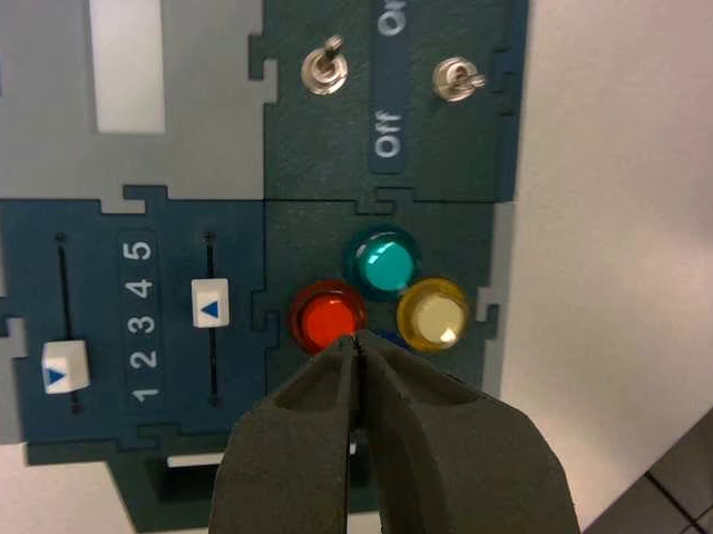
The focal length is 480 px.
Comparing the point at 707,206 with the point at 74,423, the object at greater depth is the point at 707,206.
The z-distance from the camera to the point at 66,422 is 19 cm.
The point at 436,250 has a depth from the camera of 21 cm.
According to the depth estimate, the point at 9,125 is 17 cm from the camera.
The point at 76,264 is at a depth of 18 cm.
